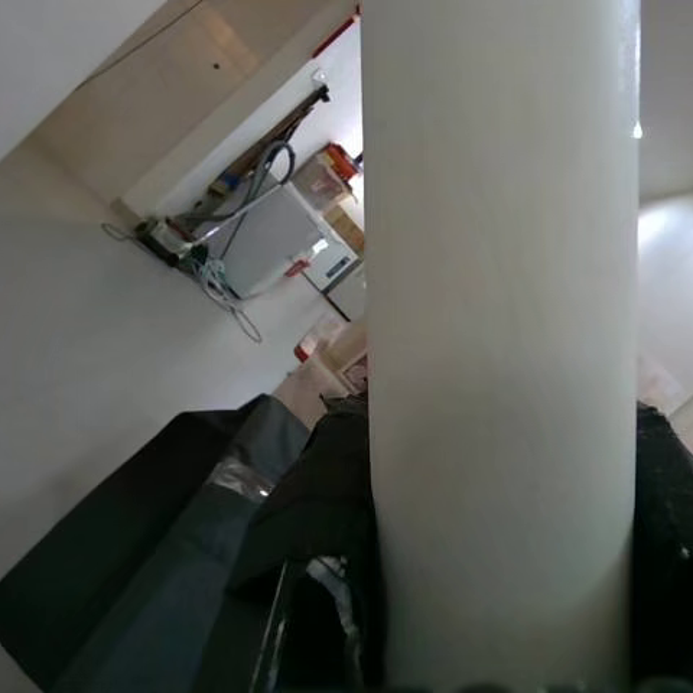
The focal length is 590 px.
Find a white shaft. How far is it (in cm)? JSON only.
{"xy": [498, 101], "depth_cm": 5.7}
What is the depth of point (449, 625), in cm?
6.1
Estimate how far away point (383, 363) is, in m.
0.064
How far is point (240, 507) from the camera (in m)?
0.473
